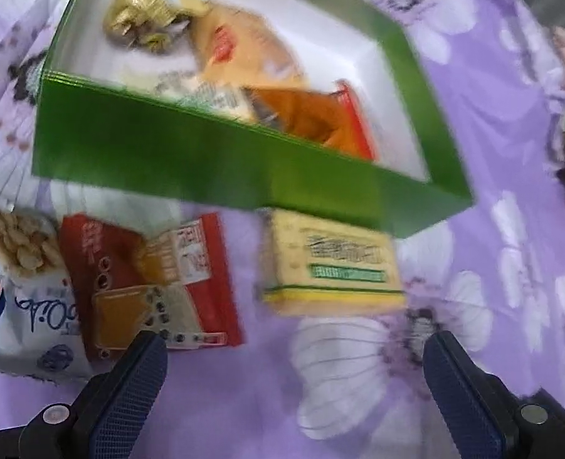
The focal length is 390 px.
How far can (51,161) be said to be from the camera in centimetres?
14.5

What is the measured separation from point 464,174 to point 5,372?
28.9cm

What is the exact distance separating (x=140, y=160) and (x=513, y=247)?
18.77 inches

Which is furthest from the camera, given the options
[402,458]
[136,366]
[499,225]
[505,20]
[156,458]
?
[505,20]

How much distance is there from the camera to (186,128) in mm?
142

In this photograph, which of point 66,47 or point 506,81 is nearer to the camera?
point 66,47

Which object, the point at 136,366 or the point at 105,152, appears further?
the point at 105,152

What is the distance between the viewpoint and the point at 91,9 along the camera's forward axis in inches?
7.94

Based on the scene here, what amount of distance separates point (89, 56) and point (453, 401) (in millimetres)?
242

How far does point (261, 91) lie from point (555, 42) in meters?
0.810

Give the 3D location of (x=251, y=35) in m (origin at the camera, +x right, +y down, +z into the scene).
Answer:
(-0.021, -0.123, 0.223)

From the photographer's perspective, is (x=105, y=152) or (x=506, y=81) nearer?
(x=105, y=152)

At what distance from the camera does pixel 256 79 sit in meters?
0.230

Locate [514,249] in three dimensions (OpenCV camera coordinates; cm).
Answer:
(31.2, 2.7, 45.4)

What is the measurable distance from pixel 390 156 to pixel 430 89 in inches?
2.71

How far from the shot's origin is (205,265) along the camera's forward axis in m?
0.173

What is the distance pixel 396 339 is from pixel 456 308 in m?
0.096

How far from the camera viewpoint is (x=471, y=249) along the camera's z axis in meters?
0.372

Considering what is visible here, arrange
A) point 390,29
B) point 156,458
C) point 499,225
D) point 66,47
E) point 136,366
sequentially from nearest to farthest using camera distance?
point 136,366
point 156,458
point 66,47
point 390,29
point 499,225

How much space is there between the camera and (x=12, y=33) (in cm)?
15.7

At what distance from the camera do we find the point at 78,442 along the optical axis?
0.064 meters

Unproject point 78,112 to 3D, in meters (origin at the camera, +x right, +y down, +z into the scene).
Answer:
(-0.074, -0.042, 0.121)

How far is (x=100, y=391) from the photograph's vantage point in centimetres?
7.9
